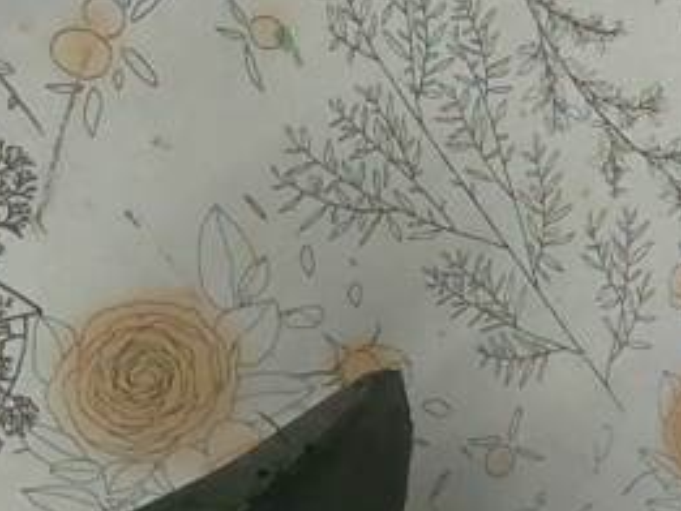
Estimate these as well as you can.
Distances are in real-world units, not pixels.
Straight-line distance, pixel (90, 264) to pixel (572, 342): 13 cm.
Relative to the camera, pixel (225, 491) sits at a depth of 11 cm.
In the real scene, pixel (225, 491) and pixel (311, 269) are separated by 19 cm, point to point.
